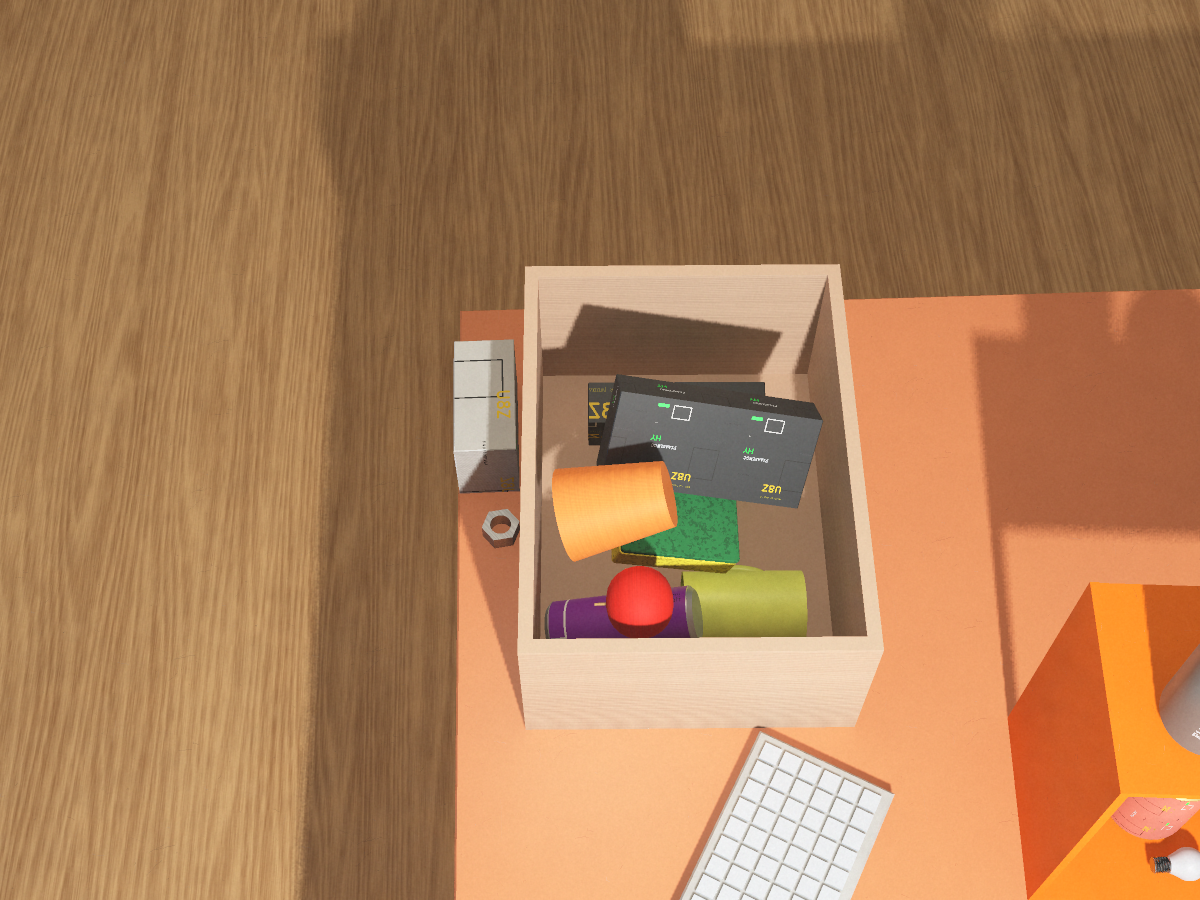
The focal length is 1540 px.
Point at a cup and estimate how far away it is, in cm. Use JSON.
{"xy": [611, 505], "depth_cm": 130.2}
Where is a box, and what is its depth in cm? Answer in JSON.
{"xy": [486, 416], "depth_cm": 148.8}
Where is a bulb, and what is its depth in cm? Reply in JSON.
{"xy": [1179, 864], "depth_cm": 131.3}
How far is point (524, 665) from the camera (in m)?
1.284
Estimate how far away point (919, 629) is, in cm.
146.0
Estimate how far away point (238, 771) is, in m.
2.101
